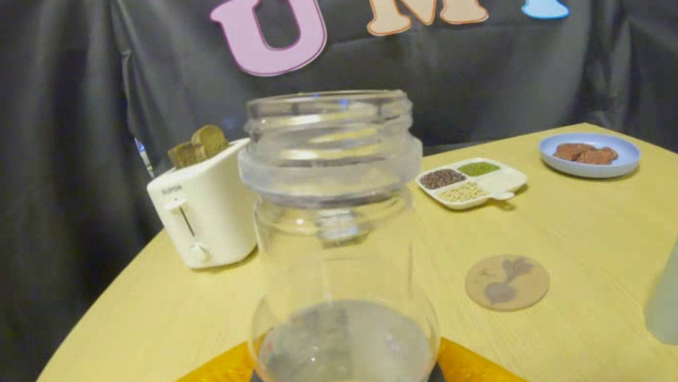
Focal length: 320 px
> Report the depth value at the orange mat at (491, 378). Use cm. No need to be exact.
9
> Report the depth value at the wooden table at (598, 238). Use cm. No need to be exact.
31
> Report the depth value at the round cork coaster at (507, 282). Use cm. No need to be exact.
29
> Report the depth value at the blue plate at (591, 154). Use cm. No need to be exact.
50
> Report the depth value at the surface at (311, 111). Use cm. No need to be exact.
7
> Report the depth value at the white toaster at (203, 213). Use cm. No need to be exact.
38
